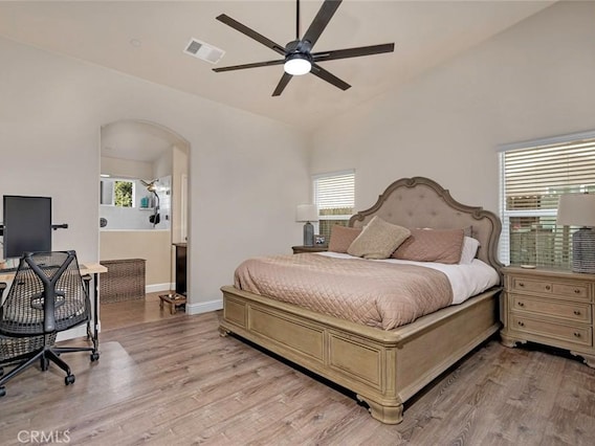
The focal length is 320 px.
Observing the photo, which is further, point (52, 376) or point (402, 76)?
point (402, 76)

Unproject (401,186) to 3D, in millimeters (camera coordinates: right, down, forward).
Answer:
(1435, -502, 4496)

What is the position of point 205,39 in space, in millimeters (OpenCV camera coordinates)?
(-939, -1876, 3229)

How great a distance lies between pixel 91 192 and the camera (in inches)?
135

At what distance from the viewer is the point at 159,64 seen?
3556 millimetres

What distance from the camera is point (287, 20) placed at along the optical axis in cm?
305

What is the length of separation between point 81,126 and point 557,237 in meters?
5.12

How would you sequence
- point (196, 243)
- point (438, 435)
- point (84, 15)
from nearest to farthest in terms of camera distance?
point (438, 435), point (84, 15), point (196, 243)

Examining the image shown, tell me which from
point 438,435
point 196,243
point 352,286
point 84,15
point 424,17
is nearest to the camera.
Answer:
point 438,435

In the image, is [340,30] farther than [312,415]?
Yes

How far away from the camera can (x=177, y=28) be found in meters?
3.04

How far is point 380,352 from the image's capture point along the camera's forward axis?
2.01m

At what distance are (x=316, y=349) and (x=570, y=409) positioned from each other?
1660 millimetres

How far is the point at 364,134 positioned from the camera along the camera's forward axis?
16.4ft

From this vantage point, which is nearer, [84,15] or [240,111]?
[84,15]

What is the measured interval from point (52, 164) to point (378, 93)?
4.23 meters

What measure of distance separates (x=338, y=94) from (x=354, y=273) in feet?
10.2

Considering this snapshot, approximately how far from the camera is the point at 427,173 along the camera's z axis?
4292mm

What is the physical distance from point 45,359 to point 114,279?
7.77 feet

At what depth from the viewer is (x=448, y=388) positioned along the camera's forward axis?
93.5 inches

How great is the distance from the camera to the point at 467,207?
12.9 ft

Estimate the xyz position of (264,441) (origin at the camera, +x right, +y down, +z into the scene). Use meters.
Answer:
(-0.19, 1.21, 1.77)

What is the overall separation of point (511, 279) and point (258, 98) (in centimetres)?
375
